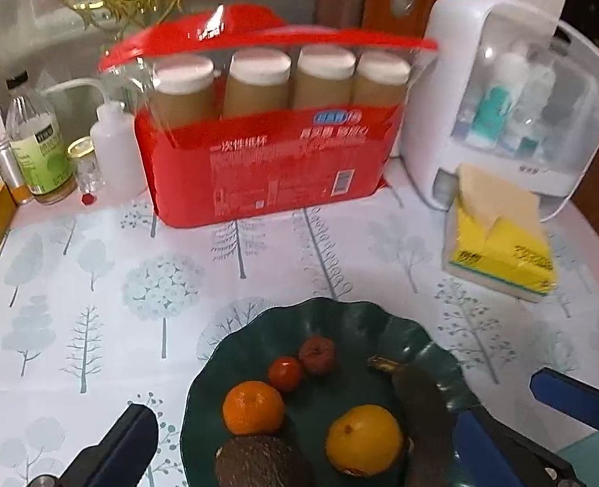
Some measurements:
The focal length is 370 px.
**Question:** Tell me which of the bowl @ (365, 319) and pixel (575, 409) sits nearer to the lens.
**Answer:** Pixel (575, 409), it seems.

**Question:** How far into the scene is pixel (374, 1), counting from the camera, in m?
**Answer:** About 0.439 m.

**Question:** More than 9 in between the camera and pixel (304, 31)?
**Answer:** yes

